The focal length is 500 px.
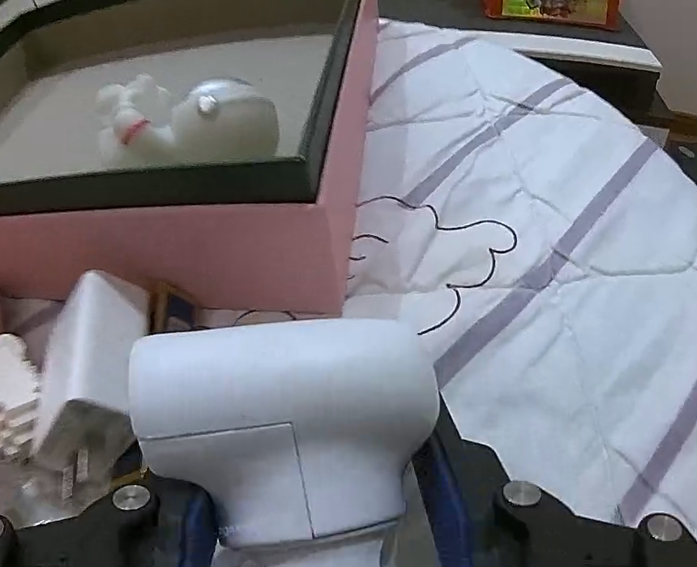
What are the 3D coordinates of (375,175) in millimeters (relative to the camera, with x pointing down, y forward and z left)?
(-43, 198, -11)

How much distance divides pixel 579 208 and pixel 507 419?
0.091 meters

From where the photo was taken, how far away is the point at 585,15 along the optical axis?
93.4cm

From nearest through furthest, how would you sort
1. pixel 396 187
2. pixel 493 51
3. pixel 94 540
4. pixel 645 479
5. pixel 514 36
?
pixel 94 540, pixel 645 479, pixel 396 187, pixel 493 51, pixel 514 36

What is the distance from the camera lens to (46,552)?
6.2 centimetres

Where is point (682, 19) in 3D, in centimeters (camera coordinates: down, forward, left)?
(-74.1, 104.4, -96.7)

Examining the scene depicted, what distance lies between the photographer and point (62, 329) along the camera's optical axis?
133mm

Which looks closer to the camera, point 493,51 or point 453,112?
point 453,112

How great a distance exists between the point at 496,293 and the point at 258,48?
0.728 feet

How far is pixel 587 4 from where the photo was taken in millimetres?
911

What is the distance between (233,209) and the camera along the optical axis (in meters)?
0.133

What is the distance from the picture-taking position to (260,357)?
0.276 ft

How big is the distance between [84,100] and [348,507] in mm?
302

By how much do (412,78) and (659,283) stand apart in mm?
159

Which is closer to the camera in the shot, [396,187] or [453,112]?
[396,187]

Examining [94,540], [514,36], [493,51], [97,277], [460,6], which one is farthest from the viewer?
[460,6]

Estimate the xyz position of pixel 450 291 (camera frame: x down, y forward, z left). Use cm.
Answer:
(0.3, 15.9, -3.3)

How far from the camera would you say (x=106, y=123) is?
0.536 feet

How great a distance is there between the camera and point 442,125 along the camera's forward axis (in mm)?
214

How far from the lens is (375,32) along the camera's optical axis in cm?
25.7

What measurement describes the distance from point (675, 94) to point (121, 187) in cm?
164.3

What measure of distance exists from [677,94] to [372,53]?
4.879 feet

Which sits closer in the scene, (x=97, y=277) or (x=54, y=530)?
(x=54, y=530)
